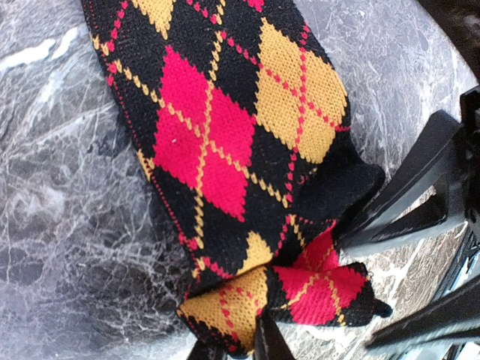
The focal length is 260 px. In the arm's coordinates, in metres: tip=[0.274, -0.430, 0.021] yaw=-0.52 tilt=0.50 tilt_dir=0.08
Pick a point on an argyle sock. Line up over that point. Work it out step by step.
Argyle sock: at (230, 95)
Going straight down, the gripper lands at: (232, 307)
Gap right in the image ≈ -0.001 m
Gap up in the image ≈ 0.082 m
Image right, in the arm's axes = (cos(yaw), sin(yaw)) = (cos(-0.52), sin(-0.52)) = (0.868, -0.497)
Image up, in the arm's axes = (-sin(yaw), cos(yaw)) = (0.497, 0.868)
Move = gap right * image right + gap up * image up = -0.001 * (0.868, -0.497) + 0.082 * (0.497, 0.868) = (0.040, 0.072) m
New position = tip + move = (0.274, -0.430) + (0.040, 0.072) = (0.314, -0.358) m
Length of the move = sqrt(0.040^2 + 0.072^2) = 0.082 m
Lined up to begin with (within 0.02 m)? 0.082 >= 0.02, so no
